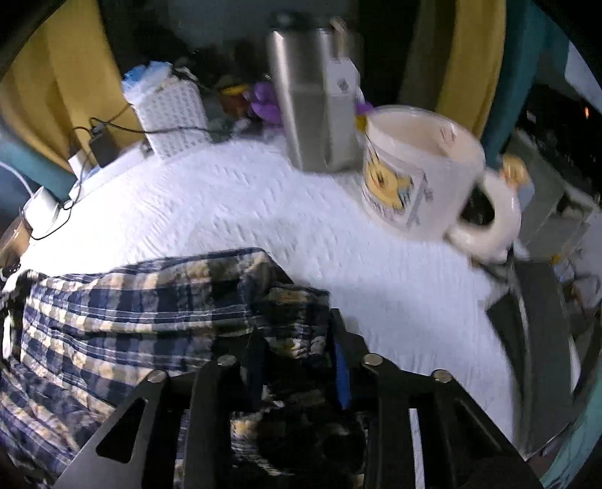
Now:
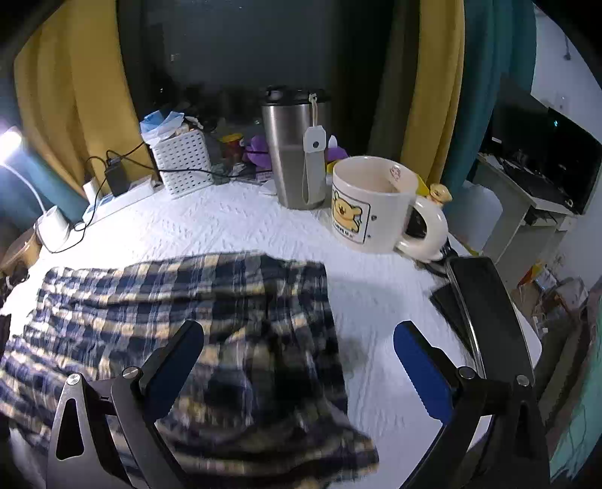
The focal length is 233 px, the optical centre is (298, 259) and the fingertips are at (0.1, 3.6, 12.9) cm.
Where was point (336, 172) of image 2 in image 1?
[376, 126]
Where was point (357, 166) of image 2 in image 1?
[401, 120]
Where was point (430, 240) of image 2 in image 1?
[500, 232]
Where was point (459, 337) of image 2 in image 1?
[512, 367]
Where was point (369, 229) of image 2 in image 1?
[418, 209]
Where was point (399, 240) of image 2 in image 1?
[454, 226]
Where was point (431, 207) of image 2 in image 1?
[504, 187]
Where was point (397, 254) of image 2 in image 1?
[447, 246]
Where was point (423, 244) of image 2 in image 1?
[488, 235]
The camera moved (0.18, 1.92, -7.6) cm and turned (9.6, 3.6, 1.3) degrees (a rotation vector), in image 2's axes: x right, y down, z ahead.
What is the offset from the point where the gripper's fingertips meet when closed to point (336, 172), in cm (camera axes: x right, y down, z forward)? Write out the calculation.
Same point in image 1: (376, 126)
Lens distortion: too large to triangulate
Depth ≈ 24.1 cm
Right of the camera ≈ 4.3 cm
Down from the camera ≈ -9.6 cm
From the fingertips = (right, down, depth) - fingertips = (4.3, -9.6, 24.1) - (0.1, 3.6, 12.9) = (4.2, -13.2, 11.2) cm
Would the fingertips close on that exact spot? no
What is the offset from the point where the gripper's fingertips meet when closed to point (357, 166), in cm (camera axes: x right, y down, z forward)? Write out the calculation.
Same point in image 1: (401, 120)
Lens distortion: too large to triangulate
Depth ≈ 25.8 cm
Right of the camera ≈ 7.1 cm
Down from the camera ≈ -11.2 cm
From the fingertips = (right, down, depth) - fingertips = (7.1, -11.2, 25.8) - (0.1, 3.6, 12.9) = (7.0, -14.8, 12.9) cm
Would the fingertips close on that exact spot? no
